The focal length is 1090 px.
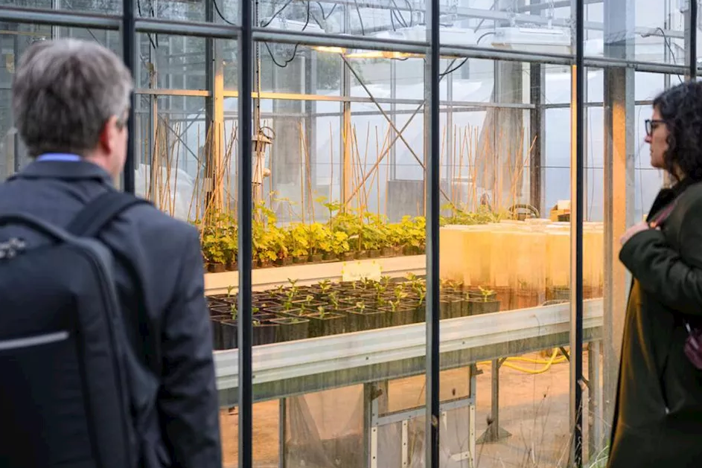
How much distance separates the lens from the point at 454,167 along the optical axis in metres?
3.96

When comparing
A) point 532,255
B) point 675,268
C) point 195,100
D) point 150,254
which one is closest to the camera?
point 150,254

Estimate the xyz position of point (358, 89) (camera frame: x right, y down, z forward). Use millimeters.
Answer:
(25, -479, 3606)

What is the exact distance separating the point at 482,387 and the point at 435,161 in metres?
0.90

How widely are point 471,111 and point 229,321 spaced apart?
4.21 ft

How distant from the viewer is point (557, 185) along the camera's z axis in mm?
4372

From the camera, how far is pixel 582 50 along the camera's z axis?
4.38 metres

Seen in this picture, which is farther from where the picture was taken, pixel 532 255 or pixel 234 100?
pixel 532 255

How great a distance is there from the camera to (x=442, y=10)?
3.89 meters

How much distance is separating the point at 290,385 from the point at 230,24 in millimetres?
1161

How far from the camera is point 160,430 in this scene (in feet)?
5.35

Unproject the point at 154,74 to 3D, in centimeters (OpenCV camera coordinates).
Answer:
(-60, -49, 333)

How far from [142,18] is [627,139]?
2282mm

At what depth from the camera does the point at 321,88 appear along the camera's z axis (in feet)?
11.5

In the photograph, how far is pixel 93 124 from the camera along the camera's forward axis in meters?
1.61

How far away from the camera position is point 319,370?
3644mm

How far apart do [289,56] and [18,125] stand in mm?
1915

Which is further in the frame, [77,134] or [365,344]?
[365,344]

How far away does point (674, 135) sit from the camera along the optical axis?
101 inches

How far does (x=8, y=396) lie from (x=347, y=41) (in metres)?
2.34

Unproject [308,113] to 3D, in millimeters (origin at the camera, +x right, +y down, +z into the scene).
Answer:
(-137, -389, 3511)

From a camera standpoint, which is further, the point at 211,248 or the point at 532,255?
the point at 532,255

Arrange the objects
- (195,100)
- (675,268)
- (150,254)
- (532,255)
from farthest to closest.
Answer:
(532,255)
(195,100)
(675,268)
(150,254)
